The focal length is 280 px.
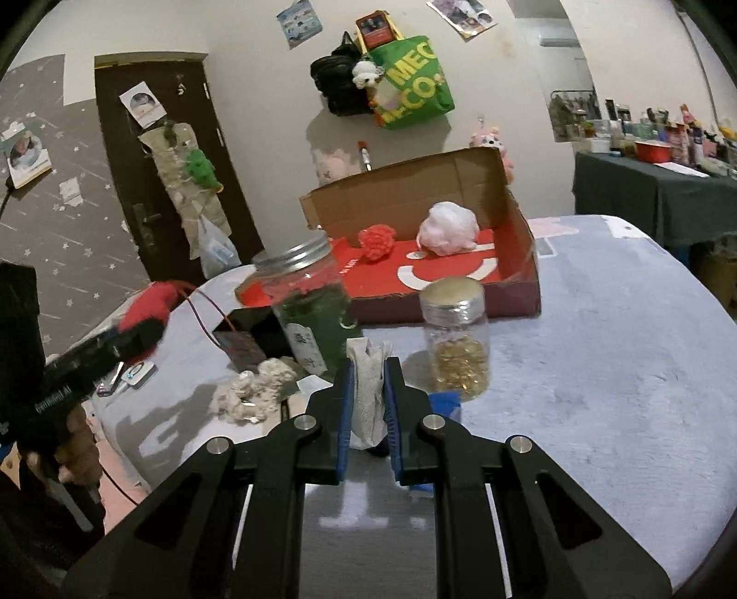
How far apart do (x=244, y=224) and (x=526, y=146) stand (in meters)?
1.60

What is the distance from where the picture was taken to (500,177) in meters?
0.39

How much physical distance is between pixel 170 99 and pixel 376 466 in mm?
1841

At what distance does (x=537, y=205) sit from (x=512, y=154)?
10.43 inches

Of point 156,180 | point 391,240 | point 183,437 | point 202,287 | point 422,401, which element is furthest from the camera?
point 156,180

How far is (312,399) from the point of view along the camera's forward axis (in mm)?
91

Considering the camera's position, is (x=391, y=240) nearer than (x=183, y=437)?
No

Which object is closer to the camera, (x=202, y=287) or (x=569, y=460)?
(x=569, y=460)

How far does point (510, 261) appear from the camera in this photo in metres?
0.31

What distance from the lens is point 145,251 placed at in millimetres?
989

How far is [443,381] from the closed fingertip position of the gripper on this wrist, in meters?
0.08

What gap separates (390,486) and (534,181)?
135.2cm

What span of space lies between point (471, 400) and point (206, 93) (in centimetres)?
203.8

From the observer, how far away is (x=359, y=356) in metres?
0.12

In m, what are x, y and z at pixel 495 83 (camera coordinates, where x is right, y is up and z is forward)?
(0.565, 0.920, 0.890)

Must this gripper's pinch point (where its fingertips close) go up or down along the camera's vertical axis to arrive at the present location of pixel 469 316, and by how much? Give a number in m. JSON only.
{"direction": "up", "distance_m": 0.024}

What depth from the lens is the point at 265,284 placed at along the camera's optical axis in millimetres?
184

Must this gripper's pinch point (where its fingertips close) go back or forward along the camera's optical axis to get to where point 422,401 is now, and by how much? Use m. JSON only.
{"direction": "back", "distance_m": 0.040}

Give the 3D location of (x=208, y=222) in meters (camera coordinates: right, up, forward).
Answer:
(-0.786, 0.356, 1.231)

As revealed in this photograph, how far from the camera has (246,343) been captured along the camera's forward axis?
0.25 metres

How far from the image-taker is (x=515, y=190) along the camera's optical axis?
3.680 ft

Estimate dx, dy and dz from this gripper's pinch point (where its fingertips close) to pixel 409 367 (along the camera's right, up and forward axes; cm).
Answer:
(3.5, -2.4, 9.8)

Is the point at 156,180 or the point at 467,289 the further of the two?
the point at 156,180

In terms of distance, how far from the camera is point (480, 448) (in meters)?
0.07

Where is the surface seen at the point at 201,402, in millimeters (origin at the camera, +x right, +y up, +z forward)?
(-183, -120, 260)

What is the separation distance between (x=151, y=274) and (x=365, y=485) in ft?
4.33

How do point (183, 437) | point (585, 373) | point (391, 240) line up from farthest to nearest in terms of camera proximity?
point (391, 240)
point (183, 437)
point (585, 373)
